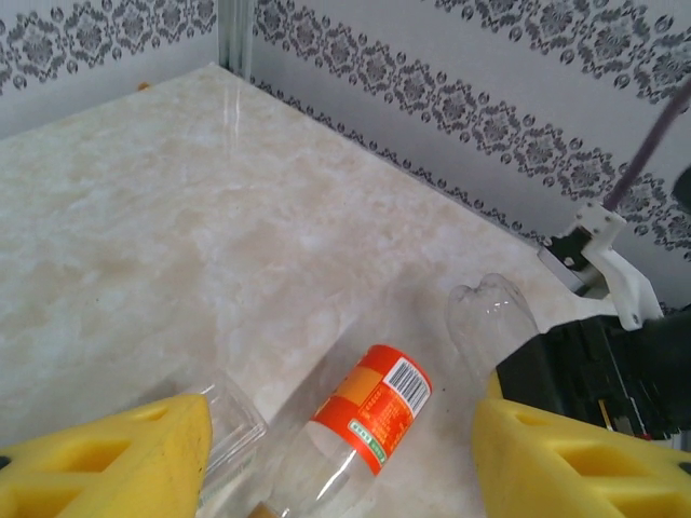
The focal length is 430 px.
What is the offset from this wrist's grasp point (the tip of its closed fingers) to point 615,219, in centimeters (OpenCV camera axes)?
(15.6, -5.8, 14.4)

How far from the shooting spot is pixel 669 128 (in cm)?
42.9

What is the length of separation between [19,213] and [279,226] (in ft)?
0.79

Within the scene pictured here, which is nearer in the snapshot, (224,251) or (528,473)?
(528,473)

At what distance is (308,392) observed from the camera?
336 mm

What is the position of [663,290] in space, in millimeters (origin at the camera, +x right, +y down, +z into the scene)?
(405, 35, 523)

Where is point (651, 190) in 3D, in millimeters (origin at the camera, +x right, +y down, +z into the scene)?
(350, -80, 469)

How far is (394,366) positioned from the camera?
0.969 ft

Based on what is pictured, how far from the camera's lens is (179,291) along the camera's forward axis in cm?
37.1

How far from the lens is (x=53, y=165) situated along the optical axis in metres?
0.44

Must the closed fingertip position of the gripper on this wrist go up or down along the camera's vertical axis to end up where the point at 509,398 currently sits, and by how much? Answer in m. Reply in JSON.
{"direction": "down", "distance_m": 0.047}

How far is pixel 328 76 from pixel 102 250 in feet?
1.32

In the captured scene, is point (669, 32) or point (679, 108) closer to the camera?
point (669, 32)

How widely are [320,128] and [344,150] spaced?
2.11 inches

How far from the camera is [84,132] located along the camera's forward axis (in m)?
0.48

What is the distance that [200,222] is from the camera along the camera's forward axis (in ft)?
1.40

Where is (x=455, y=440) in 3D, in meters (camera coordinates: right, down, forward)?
(0.092, 0.141, 0.334)

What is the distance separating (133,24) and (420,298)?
18.93 inches

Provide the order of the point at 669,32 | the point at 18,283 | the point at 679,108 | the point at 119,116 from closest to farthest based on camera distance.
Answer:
the point at 18,283, the point at 669,32, the point at 679,108, the point at 119,116

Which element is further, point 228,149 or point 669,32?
point 228,149

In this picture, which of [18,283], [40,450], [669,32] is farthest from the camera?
[669,32]

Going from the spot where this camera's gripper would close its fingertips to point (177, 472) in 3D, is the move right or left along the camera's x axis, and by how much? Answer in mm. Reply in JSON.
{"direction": "left", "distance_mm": 30}

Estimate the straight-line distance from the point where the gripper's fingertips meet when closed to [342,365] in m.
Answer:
0.27

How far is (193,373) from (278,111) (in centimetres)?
39.2

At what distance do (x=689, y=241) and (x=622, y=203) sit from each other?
0.08 metres

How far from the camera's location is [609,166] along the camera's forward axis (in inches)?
18.86

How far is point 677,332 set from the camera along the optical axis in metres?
0.21
